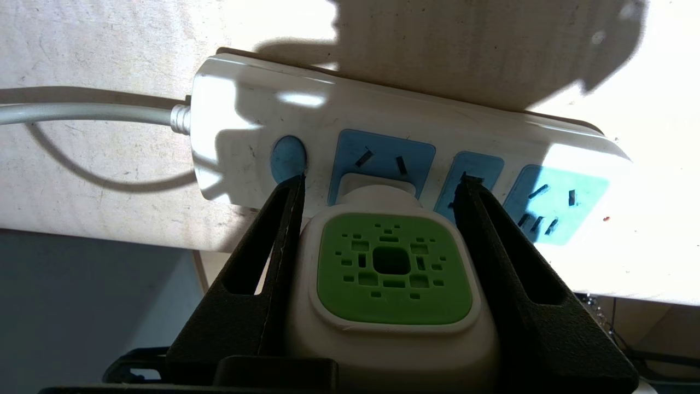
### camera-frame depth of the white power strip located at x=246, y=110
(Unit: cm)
13.5 centimeters.

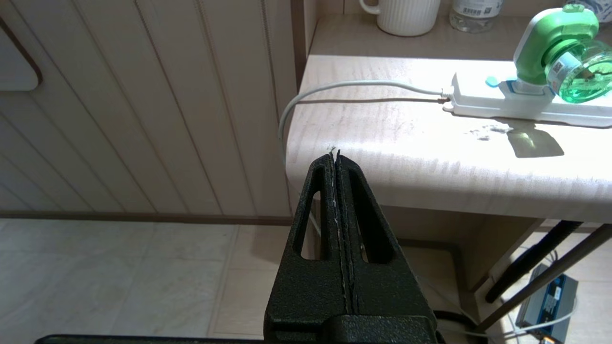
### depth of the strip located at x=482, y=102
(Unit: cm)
33.5 centimeters.

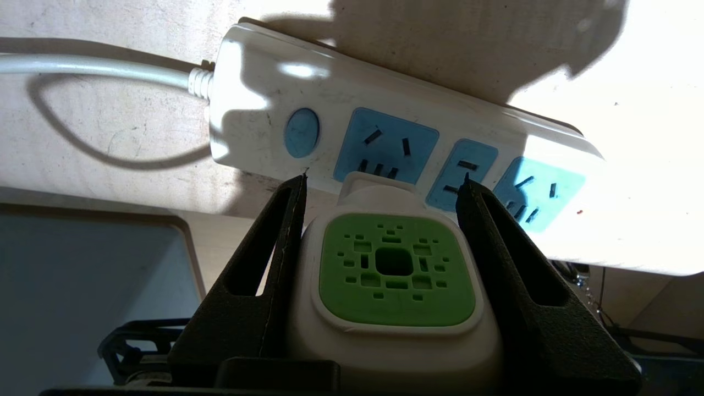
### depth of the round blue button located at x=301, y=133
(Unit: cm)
15.0 centimeters.

